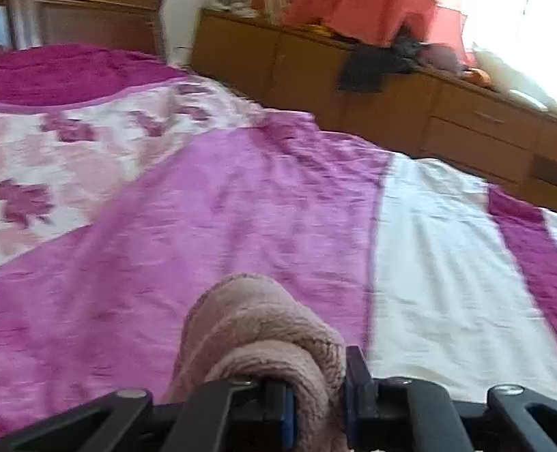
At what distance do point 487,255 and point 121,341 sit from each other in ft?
2.313

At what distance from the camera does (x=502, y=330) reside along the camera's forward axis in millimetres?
641

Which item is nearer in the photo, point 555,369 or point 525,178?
point 555,369

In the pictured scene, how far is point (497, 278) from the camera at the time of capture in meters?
0.801

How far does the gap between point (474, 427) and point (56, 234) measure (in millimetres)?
577

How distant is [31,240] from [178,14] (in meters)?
1.875

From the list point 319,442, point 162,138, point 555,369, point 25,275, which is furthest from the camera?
point 162,138

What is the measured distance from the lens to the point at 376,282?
688 millimetres

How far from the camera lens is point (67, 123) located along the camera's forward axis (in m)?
0.809

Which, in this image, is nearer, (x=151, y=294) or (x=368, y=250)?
(x=151, y=294)

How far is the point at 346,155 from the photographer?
128.9cm

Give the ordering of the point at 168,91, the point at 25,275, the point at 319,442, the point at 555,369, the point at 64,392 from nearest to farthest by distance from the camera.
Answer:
the point at 319,442, the point at 64,392, the point at 25,275, the point at 555,369, the point at 168,91

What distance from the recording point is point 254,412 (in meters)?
0.096

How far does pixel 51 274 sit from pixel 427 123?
2043mm

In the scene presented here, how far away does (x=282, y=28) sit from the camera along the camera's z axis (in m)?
2.280

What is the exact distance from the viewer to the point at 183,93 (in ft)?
4.169

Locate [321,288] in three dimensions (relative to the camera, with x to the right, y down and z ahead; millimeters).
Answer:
(55, 79, 638)

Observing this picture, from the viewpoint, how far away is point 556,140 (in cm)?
214.7

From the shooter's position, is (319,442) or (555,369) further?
(555,369)

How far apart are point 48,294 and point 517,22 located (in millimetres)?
2801

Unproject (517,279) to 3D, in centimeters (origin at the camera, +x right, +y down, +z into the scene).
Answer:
(41.8, 9.4, 81.6)

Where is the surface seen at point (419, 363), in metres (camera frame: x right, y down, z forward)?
(0.149, 0.147, 0.513)

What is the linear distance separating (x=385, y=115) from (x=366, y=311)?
1.814m
